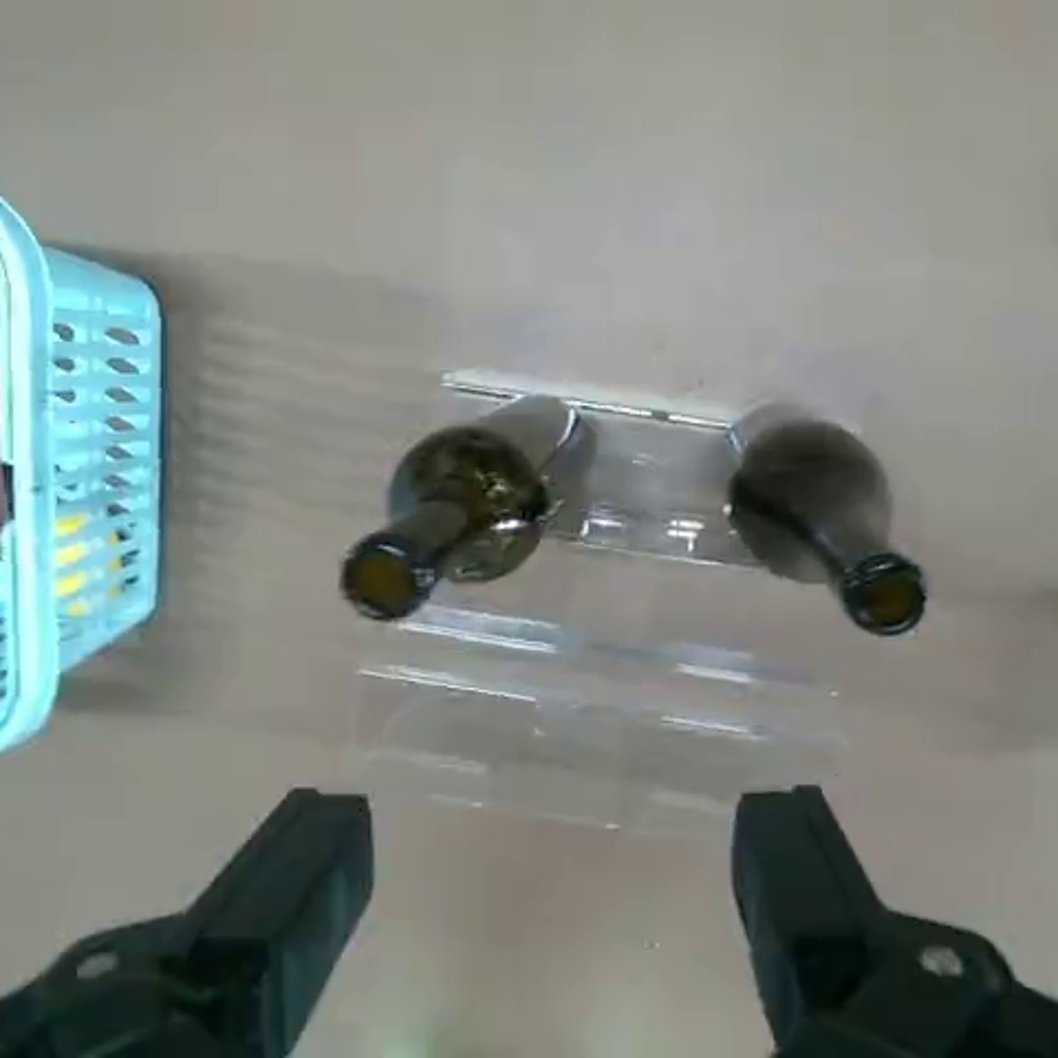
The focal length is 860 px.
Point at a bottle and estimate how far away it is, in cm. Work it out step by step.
Pixel: (477, 494)
Opposite edges: (436, 435), (495, 578)
Span in the image = √((495 - 436)² + (578 - 435)²) = 155 px
Actual span ≈ 6.7 cm
Depth = focal length × actual span / span in the image = 860 × 6.7 / 155 = 37.2 cm
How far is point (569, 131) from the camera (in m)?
0.566
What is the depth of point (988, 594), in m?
0.611
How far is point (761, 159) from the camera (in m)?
0.563
